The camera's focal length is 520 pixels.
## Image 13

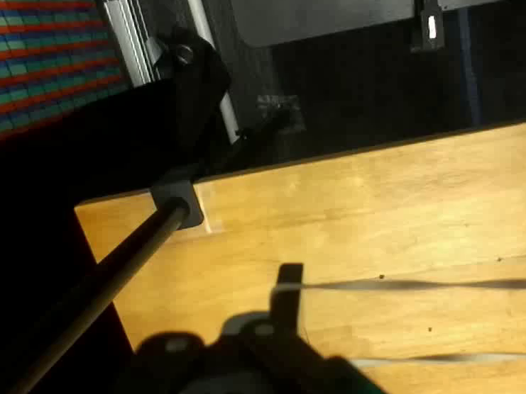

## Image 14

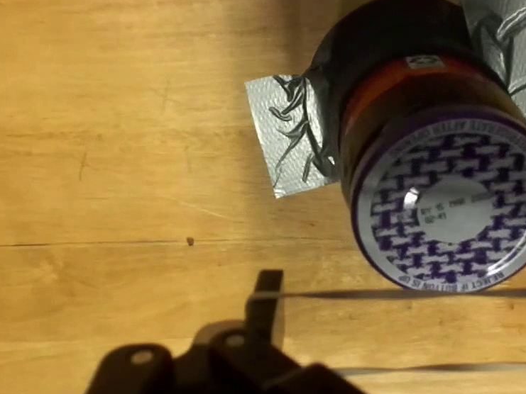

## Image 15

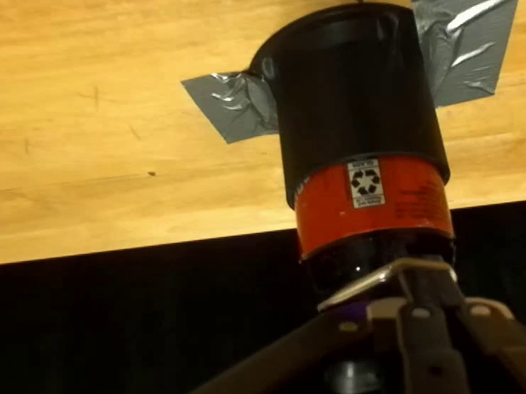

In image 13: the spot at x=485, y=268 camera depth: 56.5 centimetres
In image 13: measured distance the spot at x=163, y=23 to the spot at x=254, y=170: 109.0 centimetres
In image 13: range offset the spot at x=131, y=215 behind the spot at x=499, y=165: 11.1 centimetres
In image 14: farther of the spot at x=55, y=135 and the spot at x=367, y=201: the spot at x=55, y=135
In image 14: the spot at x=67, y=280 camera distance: 36.5 centimetres
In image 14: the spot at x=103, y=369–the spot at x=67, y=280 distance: 27.7 centimetres
